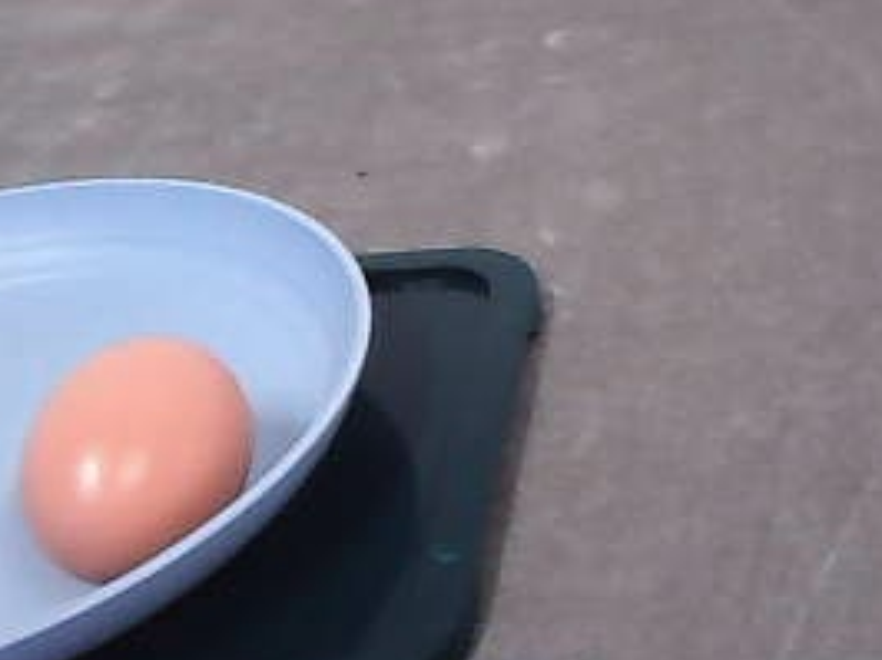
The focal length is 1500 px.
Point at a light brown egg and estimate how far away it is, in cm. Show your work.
Position in the image: (137, 456)
Endpoints: (28, 519), (233, 382)
Apparent size = sqrt((233 - 28)^2 + (519 - 382)^2) = 247 px
True size ≈ 4.8 cm
Distance = focal length * true size / apparent size = 1500 * 4.8 / 247 = 29.1 cm
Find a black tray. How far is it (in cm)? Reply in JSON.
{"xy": [336, 625], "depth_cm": 29.4}
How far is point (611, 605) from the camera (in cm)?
29.7
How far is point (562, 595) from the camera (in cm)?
30.1
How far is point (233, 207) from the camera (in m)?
0.394
